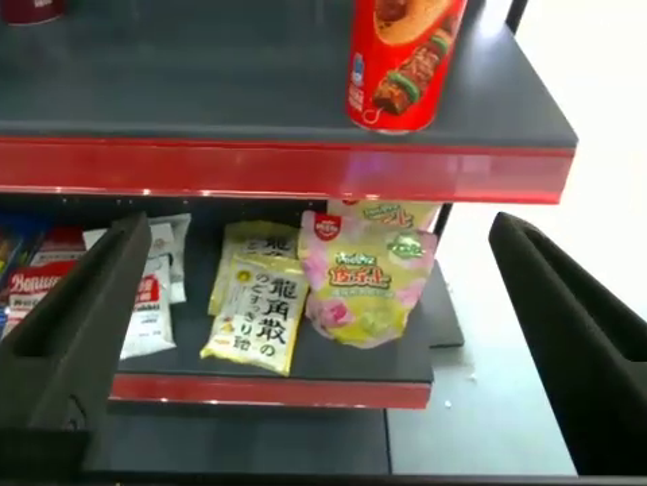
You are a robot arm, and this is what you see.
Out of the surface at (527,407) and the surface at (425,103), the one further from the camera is the surface at (527,407).
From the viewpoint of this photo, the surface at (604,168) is 73.8 inches away.
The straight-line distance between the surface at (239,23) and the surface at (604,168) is 74.2 inches.
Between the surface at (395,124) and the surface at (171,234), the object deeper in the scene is the surface at (171,234).
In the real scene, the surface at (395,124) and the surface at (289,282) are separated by 17.8 inches, point to point.
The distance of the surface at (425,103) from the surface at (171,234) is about 22.1 inches.
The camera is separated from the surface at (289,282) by 28.3 inches.
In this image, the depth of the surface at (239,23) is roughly 17.0 inches.
